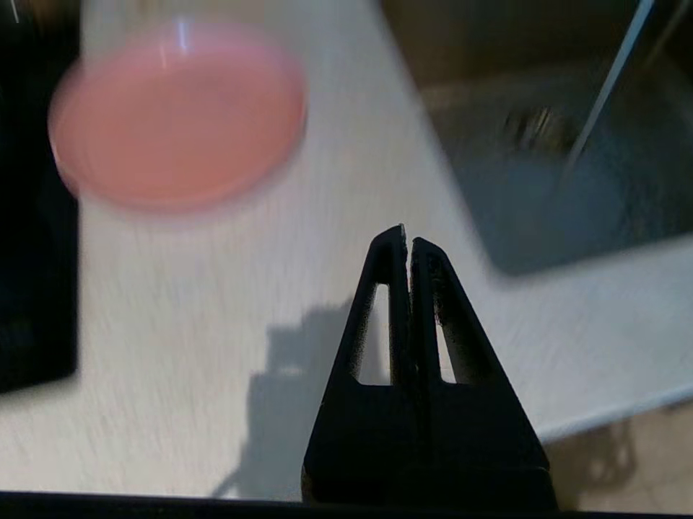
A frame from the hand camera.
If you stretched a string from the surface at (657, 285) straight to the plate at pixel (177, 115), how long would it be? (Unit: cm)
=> 39.4 cm
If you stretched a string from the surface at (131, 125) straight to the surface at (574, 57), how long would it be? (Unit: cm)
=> 65.6 cm
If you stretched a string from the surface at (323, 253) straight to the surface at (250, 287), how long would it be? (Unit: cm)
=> 5.6 cm
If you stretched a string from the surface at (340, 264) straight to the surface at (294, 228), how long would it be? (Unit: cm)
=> 4.5 cm
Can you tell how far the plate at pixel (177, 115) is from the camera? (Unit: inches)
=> 15.9 in
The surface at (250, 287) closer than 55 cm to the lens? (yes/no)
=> yes
